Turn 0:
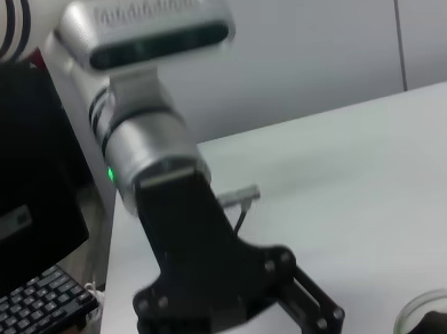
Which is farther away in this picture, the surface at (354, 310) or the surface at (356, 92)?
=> the surface at (356, 92)
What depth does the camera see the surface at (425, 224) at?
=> 57 cm
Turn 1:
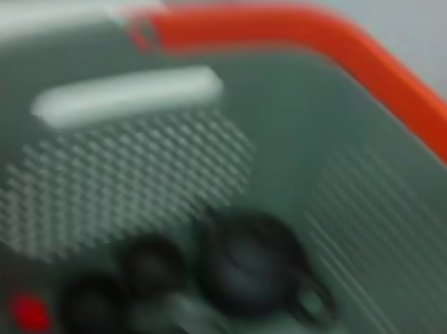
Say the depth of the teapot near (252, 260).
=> 48 cm
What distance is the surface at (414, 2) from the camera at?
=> 57 cm
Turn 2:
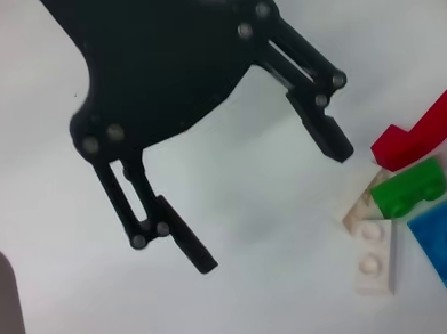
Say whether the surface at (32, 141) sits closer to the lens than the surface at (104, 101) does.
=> no
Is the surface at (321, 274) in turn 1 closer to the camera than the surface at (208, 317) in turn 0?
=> no
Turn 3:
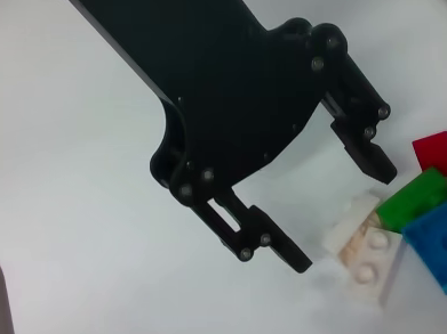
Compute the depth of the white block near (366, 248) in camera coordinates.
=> 30 cm
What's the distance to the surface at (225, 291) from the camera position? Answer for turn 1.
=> 48 cm
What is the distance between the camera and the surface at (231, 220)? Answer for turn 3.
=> 34 cm
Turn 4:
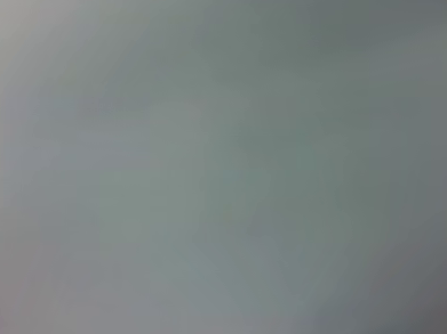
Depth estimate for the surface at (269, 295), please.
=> 21 cm
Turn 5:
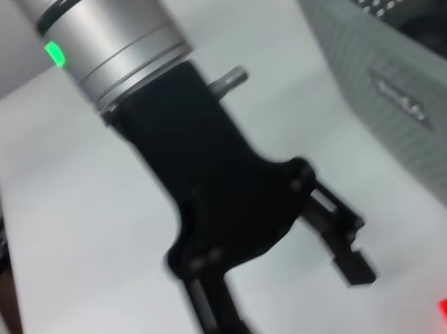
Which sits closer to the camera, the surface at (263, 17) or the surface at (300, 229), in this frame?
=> the surface at (300, 229)
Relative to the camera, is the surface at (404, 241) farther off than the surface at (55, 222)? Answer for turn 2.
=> no
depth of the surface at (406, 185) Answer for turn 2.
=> 30 cm
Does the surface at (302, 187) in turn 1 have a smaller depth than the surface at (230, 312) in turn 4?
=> no
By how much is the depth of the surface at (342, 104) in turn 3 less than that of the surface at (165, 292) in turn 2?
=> 9 cm
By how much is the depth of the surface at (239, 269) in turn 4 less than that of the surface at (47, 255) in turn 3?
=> 17 cm
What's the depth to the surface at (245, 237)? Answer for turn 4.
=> 22 cm
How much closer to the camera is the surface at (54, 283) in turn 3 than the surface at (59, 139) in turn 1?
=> 6 cm
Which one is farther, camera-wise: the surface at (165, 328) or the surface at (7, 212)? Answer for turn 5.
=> the surface at (7, 212)
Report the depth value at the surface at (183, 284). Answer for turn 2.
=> 34 cm
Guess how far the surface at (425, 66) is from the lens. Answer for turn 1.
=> 57 cm
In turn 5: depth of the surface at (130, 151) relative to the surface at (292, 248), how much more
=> 16 cm
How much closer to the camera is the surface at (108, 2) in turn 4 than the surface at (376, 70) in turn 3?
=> 10 cm
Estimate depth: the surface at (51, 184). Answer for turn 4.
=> 23 cm
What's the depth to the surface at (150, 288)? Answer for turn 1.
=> 48 cm
